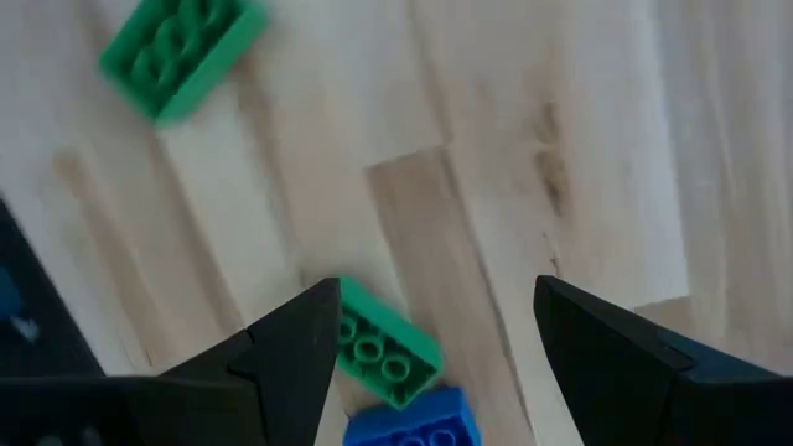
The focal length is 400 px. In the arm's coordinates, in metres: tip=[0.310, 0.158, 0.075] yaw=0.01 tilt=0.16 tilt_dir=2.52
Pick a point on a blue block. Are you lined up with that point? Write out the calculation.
Blue block: pixel (436, 423)
Going straight down, the gripper lands at: (450, 218)
Gap right in the picture ≈ -0.003 m
Gap up in the picture ≈ -0.102 m
Picture right, in the arm's axes = (cos(yaw), sin(yaw)) = (cos(0.01), sin(0.01)) = (1.000, 0.010)
Picture up, in the arm's axes = (-sin(yaw), cos(yaw)) = (-0.010, 1.000)
Move = gap right · picture right + gap up · picture up = -0.003 · (1.000, 0.010) + (-0.102) · (-0.010, 1.000) = (-0.002, -0.102) m
New position = tip + move = (0.310, 0.158) + (-0.002, -0.102) = (0.308, 0.056) m
Distance to move = √((-0.002)² + (-0.102)²) = 0.102 m
Lined up (within 0.02 m)? 0.102 ≥ 0.02, so no
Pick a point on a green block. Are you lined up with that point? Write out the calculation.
Green block: pixel (389, 354)
Going straight down, the gripper lands at: (450, 218)
Gap right in the picture ≈ -0.026 m
Gap up in the picture ≈ -0.062 m
Picture right, in the arm's axes = (cos(yaw), sin(yaw)) = (cos(0.01), sin(0.01)) = (1.000, 0.010)
Picture up, in the arm's axes = (-sin(yaw), cos(yaw)) = (-0.010, 1.000)
Move = gap right · picture right + gap up · picture up = -0.026 · (1.000, 0.010) + (-0.062) · (-0.010, 1.000) = (-0.025, -0.062) m
New position = tip + move = (0.310, 0.158) + (-0.025, -0.062) = (0.285, 0.096) m
Distance to move = √((-0.025)² + (-0.062)²) = 0.067 m
Lined up (within 0.02 m)? 0.067 ≥ 0.02, so no
